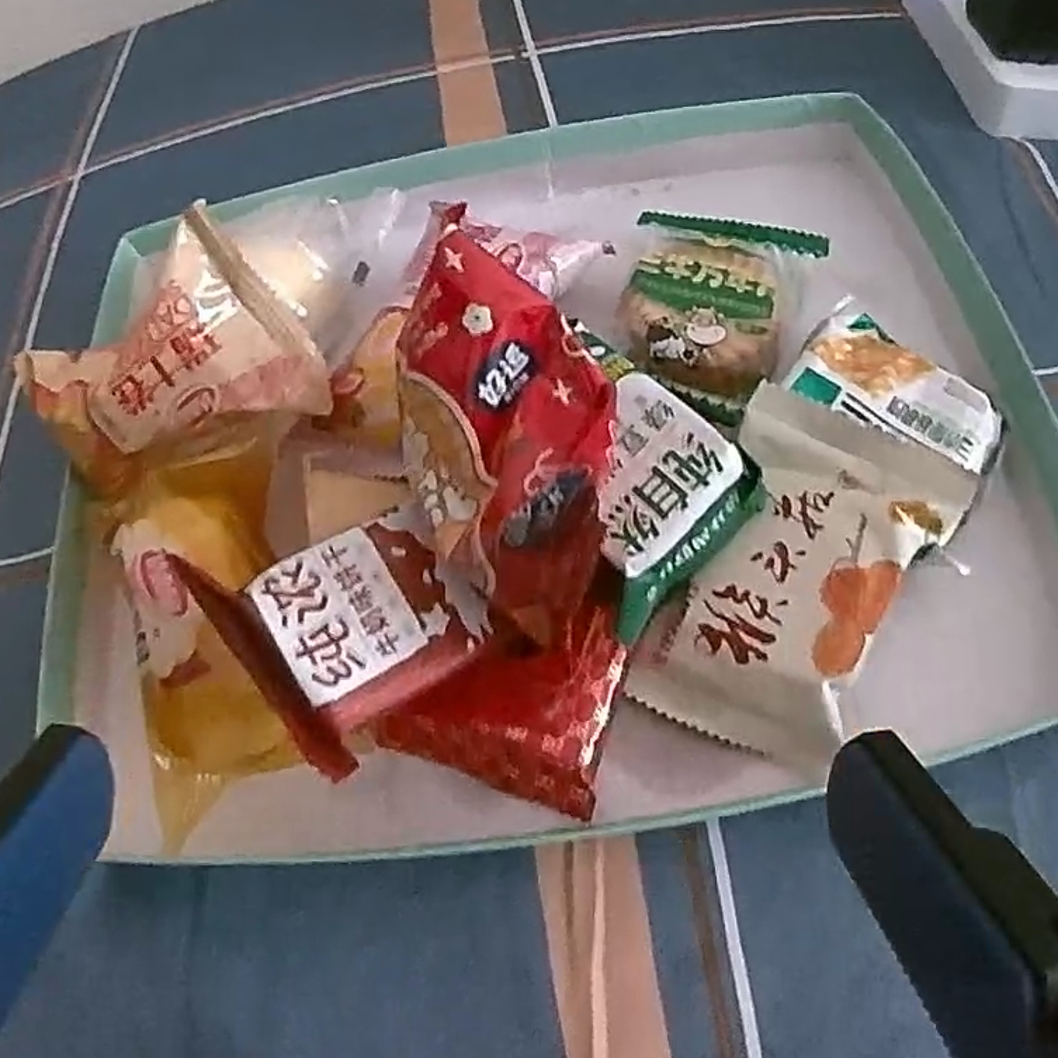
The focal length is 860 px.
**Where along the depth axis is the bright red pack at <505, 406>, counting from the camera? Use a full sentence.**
Measured from the camera, the bright red pack at <505, 406> is 17.2 centimetres away.

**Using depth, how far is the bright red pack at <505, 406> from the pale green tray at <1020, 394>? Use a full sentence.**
The distance separating the bright red pack at <505, 406> and the pale green tray at <1020, 394> is roughly 16.2 centimetres.

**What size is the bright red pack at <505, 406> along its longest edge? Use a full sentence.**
Taking its longest dimension, the bright red pack at <505, 406> measures about 7.2 centimetres.

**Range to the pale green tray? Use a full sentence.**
Looking through the camera, the pale green tray is about 21.4 centimetres away.

